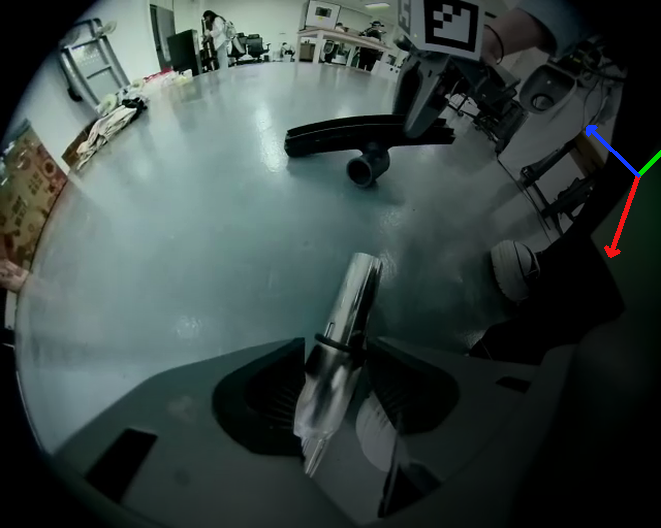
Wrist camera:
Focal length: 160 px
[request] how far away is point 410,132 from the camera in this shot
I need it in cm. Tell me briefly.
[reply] Roughly 14.9 cm from the viewpoint.
